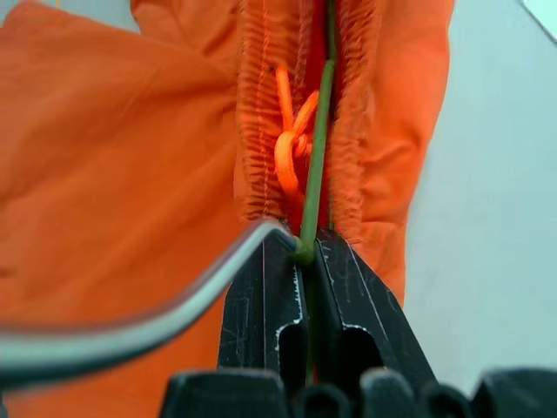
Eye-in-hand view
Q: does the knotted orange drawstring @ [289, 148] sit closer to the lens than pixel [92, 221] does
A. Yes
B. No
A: A
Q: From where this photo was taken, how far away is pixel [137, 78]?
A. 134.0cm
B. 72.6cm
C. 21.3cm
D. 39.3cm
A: C
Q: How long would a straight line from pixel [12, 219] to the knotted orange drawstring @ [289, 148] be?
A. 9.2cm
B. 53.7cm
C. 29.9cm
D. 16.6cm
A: D
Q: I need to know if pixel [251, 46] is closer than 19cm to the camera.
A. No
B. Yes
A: B
